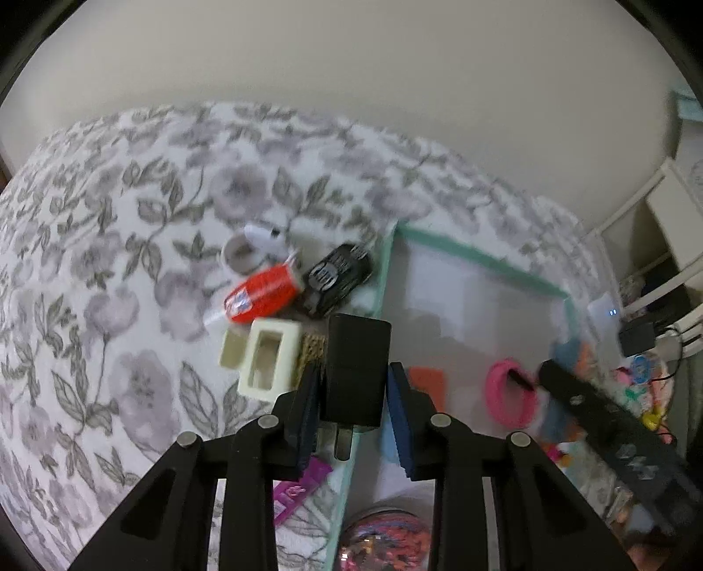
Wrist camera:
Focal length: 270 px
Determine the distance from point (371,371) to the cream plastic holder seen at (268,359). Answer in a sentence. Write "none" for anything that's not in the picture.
A straight line from point (371,371) to the cream plastic holder seen at (268,359) would be 7.9 cm long.

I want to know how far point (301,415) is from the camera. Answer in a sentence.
The z-distance from the camera to point (301,415) is 8.0 cm.

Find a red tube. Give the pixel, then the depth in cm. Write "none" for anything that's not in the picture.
(263,297), 16.3 cm

